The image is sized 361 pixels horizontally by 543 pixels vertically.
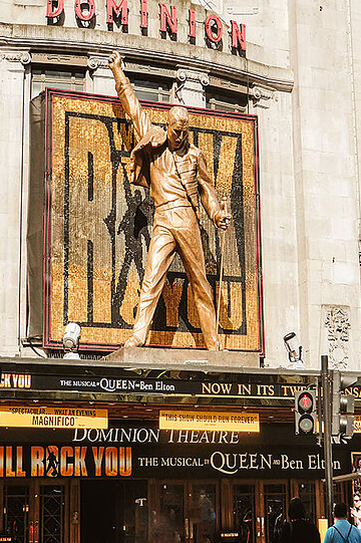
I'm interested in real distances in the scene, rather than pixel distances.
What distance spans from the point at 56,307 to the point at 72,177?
9.81 ft

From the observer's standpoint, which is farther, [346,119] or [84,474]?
[346,119]

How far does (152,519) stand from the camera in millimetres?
22680

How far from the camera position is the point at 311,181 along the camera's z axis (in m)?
26.3

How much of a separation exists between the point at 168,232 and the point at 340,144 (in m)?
6.76

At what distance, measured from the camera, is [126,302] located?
23634mm

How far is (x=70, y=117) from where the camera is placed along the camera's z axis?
23.5 metres

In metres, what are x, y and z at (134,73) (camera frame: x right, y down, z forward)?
(-1.12, -4.83, 25.25)

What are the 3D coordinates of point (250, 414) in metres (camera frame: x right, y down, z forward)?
(1.48, 3.03, 22.10)

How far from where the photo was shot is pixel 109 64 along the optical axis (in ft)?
77.0

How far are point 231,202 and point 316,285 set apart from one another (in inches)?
117

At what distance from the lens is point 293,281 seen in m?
26.2

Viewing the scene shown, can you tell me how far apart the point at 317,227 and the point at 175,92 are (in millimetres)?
4886

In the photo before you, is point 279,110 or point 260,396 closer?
point 260,396

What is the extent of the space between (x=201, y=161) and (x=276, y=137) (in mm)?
4407

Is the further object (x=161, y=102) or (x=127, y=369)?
(x=161, y=102)

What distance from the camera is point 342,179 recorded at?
87.6 feet

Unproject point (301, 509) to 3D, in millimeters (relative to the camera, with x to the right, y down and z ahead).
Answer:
(1356, 2667, 11695)

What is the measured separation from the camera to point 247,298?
25.1 meters

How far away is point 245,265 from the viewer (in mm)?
25123

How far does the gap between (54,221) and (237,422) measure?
19.4 feet
